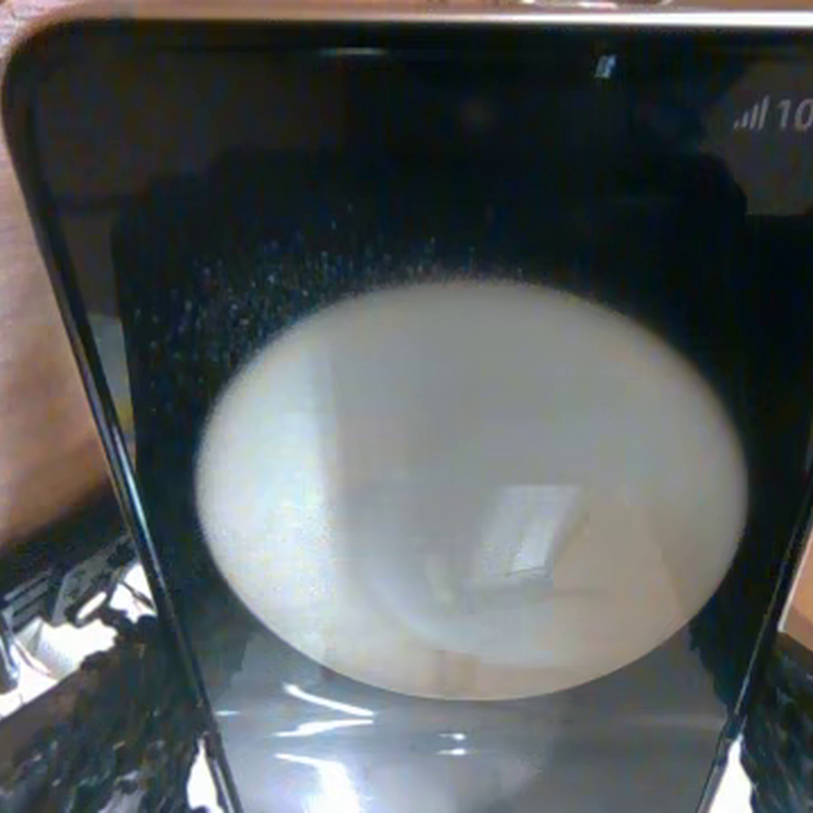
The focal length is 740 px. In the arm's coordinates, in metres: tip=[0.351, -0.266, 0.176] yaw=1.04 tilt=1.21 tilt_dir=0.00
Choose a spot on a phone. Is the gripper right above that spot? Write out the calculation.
Phone: at (477, 249)
Where the gripper would land: (474, 667)
Gap right in the picture ≈ 0.033 m
Gap up in the picture ≈ 0.041 m
Picture right, in the arm's axes = (cos(yaw), sin(yaw)) = (cos(1.04), sin(1.04)) = (0.506, 0.862)
Picture up, in the arm's axes = (-sin(yaw), cos(yaw)) = (-0.862, 0.506)
Move = gap right × picture right + gap up × picture up = 0.033 × (0.506, 0.862) + 0.041 × (-0.862, 0.506) = (-0.019, 0.049) m
New position = tip + move = (0.351, -0.266) + (-0.019, 0.049) = (0.332, -0.217) m
Distance to move = √((-0.019)² + 0.049²) = 0.053 m
Lined up (within 0.02 m)? 0.053 ≥ 0.02, so no
